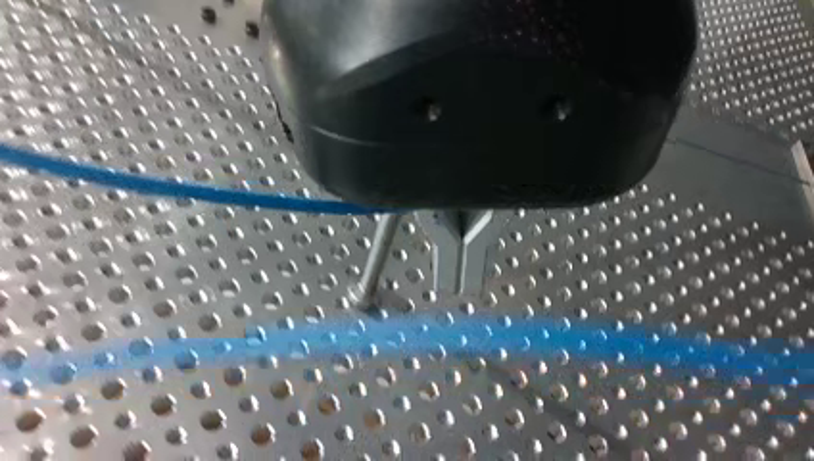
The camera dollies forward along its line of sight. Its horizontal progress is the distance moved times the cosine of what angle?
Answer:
48 degrees.
